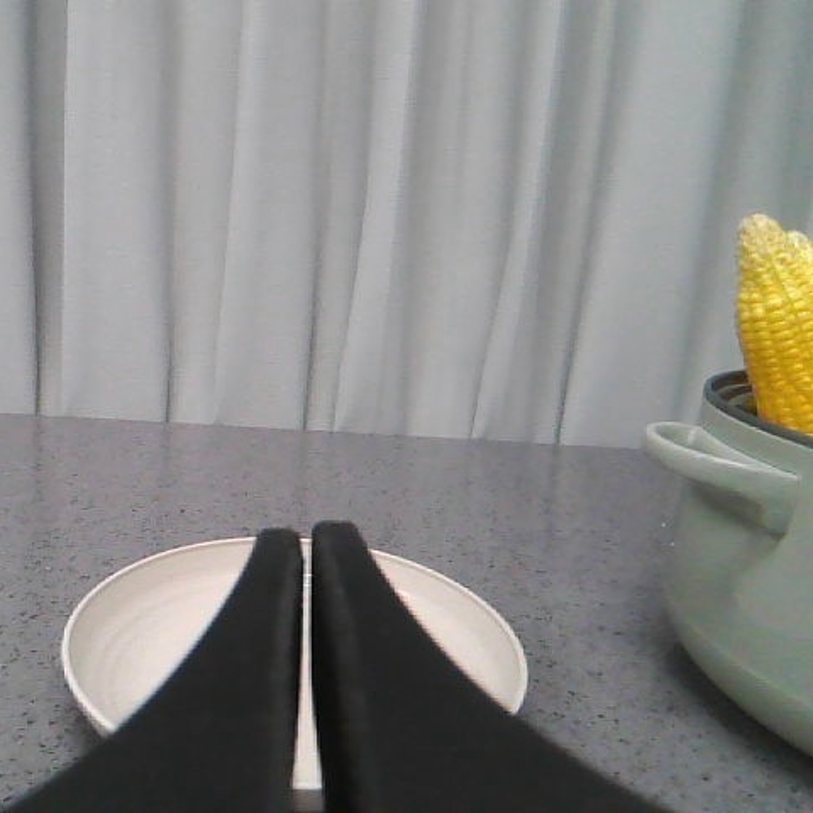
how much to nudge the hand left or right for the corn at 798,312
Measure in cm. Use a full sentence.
The TCP must translate sideways to align with the corn at 798,312, by 20.7 centimeters right.

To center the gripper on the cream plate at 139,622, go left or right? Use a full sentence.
Relative to my fingers, the cream plate at 139,622 is on my left.

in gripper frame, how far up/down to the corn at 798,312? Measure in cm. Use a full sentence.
The gripper's vertical error to the corn at 798,312, expressed in its own frame, is 3.3 centimeters down.

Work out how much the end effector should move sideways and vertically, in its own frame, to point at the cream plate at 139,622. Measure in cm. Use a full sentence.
The in-plane displacement from the gripper axis to the cream plate at 139,622 amounts to 7.2 centimeters left and 18.2 centimeters down.

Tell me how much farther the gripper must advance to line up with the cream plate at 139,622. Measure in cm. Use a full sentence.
Moving straight along its axis, the tool tip reaches the level of the cream plate at 139,622 after 22.2 centimeters.

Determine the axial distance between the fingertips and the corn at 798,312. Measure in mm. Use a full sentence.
The remaining forward travel before the fingers are even with the corn at 798,312 is 227 millimeters.

